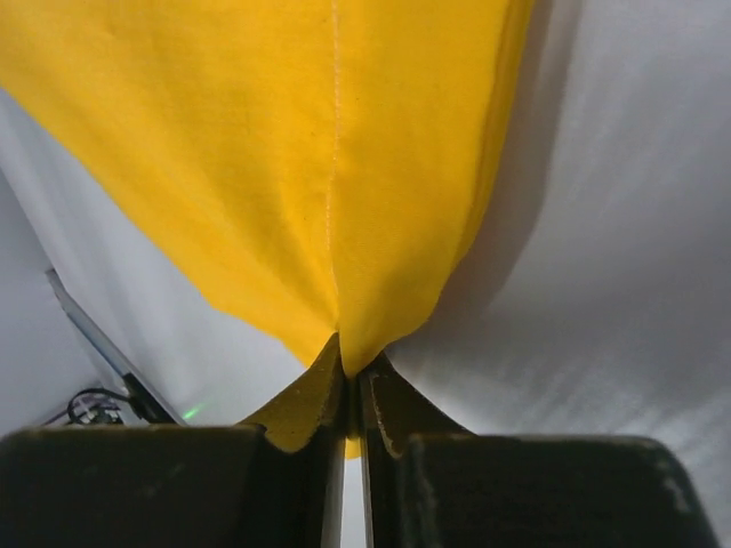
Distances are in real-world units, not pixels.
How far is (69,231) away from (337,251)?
0.34 meters

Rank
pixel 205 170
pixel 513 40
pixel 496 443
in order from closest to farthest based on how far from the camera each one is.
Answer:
pixel 496 443 → pixel 513 40 → pixel 205 170

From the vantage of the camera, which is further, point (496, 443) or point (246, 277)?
point (246, 277)

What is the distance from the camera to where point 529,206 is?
3.33 inches

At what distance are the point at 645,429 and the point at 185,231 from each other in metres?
0.16

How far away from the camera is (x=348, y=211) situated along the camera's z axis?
0.11m

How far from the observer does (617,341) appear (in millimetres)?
86

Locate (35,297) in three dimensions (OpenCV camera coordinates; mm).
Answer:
(-474, 28, 636)

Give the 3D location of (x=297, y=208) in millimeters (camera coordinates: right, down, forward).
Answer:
(-20, -21, 134)

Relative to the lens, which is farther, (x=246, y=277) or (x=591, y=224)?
(x=246, y=277)

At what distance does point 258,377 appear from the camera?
23.0cm

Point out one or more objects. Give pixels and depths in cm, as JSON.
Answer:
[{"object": "cloth", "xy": [331, 171], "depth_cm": 11.4}]

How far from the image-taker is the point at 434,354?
0.13 m

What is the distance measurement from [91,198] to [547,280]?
27.7cm

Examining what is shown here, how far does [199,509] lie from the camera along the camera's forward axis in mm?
30

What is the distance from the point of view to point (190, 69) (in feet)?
0.43

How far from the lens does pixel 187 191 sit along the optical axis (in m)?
0.16
